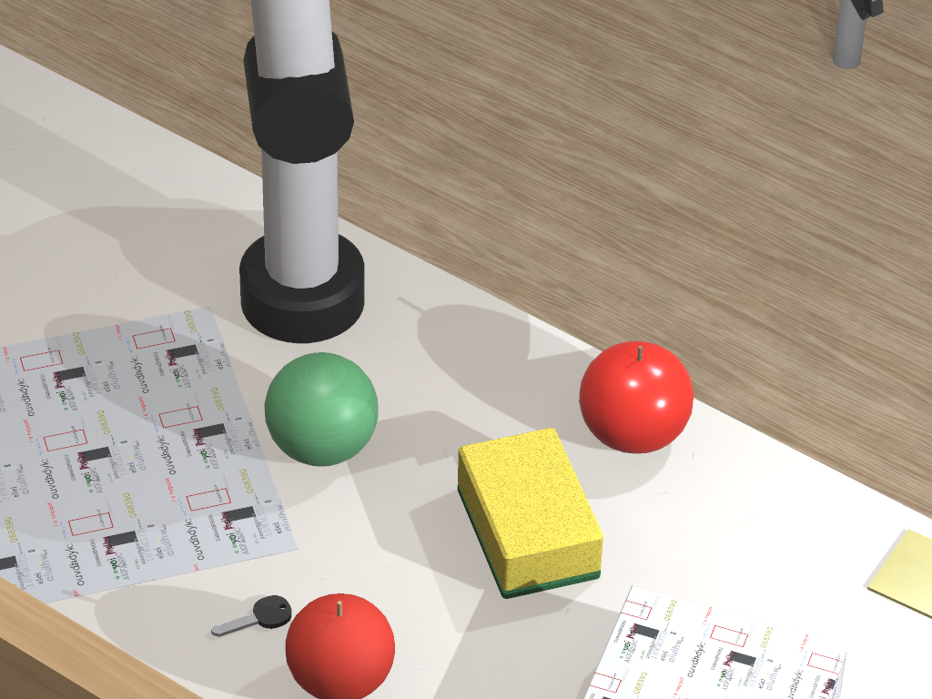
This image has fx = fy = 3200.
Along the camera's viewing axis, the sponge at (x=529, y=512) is six feet out.
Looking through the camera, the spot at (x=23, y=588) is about six feet away.
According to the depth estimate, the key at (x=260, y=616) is six feet from the camera.
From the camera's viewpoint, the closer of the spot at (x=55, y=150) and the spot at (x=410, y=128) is the spot at (x=55, y=150).
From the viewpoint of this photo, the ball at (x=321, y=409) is six feet away.
